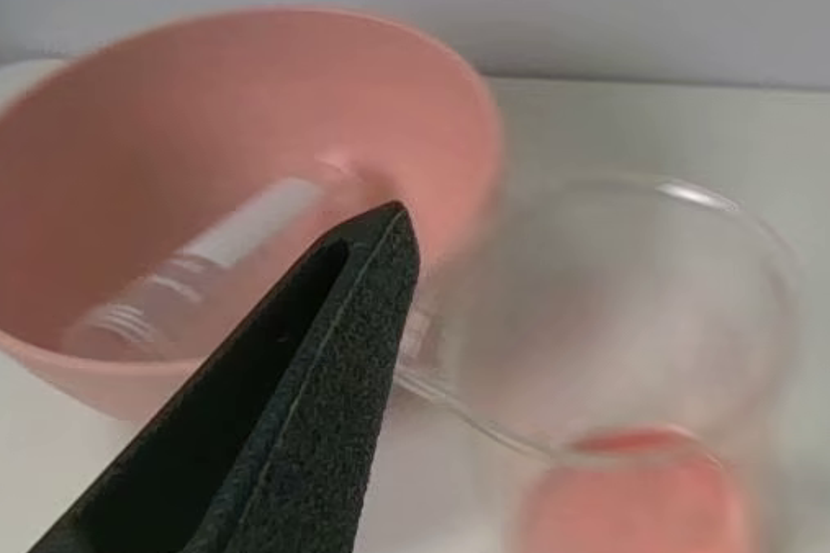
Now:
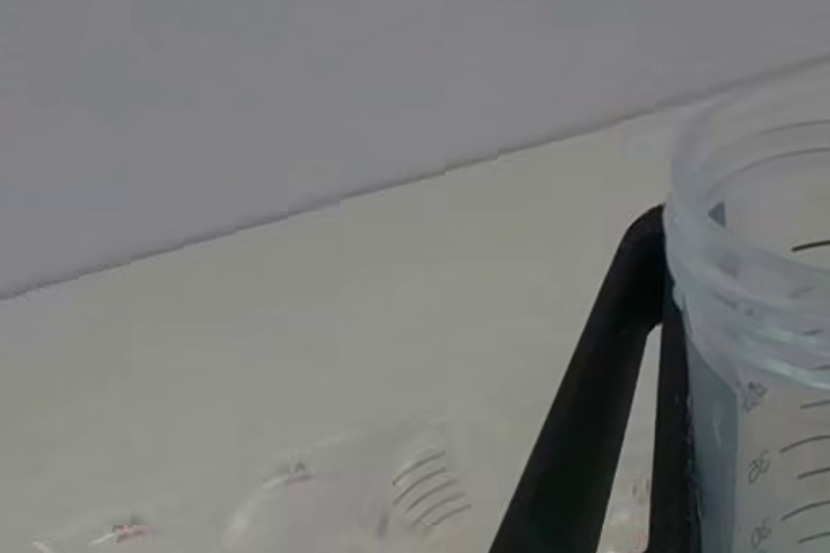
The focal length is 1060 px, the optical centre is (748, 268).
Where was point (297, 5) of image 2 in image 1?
out of view
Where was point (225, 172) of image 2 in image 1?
out of view
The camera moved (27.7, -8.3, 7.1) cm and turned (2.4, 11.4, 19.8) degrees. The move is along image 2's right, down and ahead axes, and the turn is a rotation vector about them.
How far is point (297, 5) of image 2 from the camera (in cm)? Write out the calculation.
Same point in image 1: out of view, so can't triangulate
Depth by eye ≈ 35.9 cm
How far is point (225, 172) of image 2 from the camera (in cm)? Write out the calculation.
Same point in image 1: out of view, so can't triangulate
Depth by eye ≈ 39.3 cm
